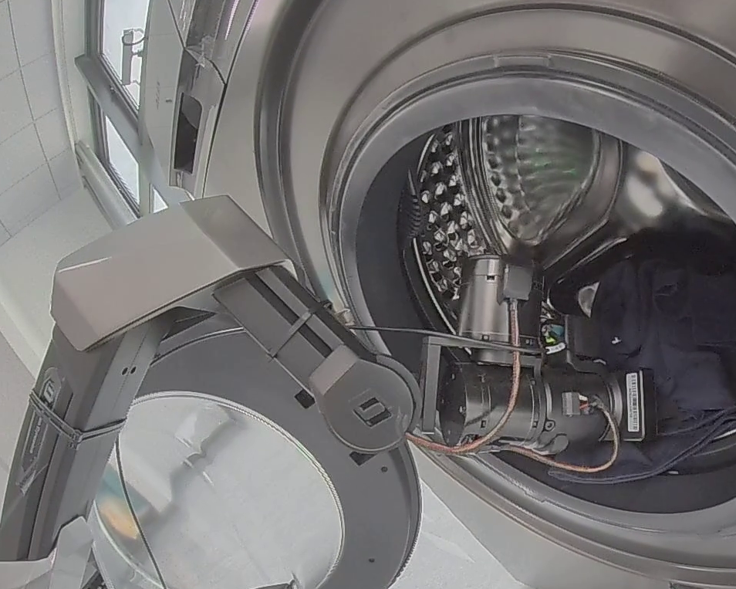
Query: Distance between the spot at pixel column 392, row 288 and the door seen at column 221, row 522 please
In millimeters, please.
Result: 311 millimetres
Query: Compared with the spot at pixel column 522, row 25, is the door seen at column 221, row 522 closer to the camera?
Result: nope
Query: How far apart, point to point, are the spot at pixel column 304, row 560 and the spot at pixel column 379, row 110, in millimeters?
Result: 433 millimetres
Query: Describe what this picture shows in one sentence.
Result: A grey and black robot arm reaches into the metal drum of a front-loading washing machine that holds dark navy fabric, with the round door swung open.
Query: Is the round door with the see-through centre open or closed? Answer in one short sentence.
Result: The round door is open.
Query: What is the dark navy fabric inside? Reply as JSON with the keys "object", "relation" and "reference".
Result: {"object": "dark navy fabric", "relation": "in", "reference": "washing machine drum"}
